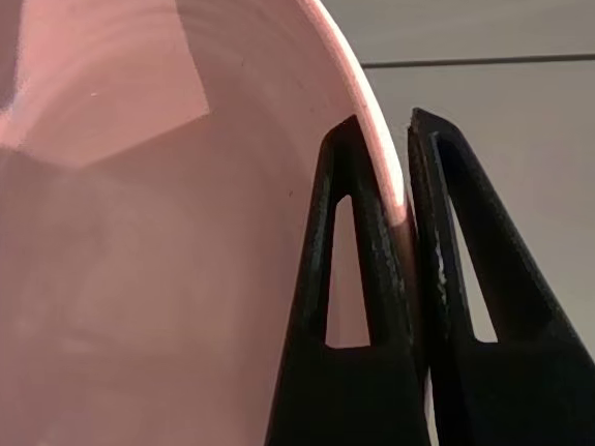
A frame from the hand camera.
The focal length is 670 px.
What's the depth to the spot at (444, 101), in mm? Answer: Around 403 millimetres.
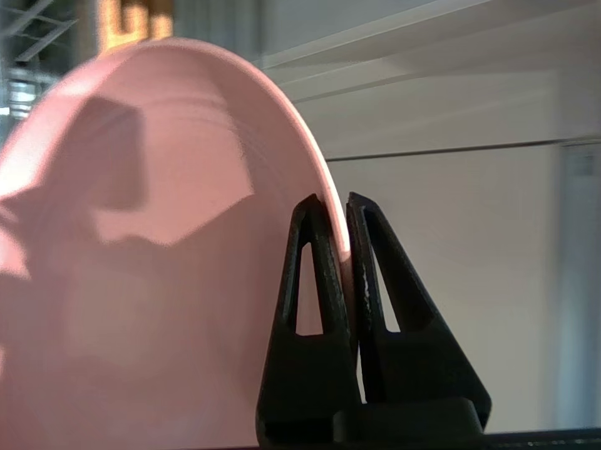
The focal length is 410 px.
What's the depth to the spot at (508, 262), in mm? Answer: Around 322 millimetres.
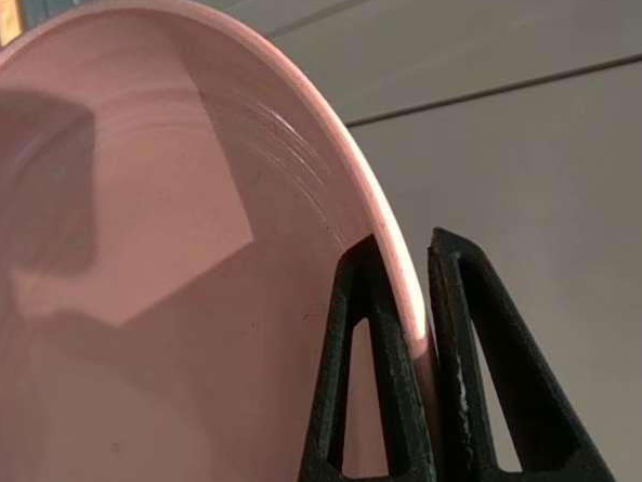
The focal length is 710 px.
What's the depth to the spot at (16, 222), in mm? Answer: Around 195 millimetres.
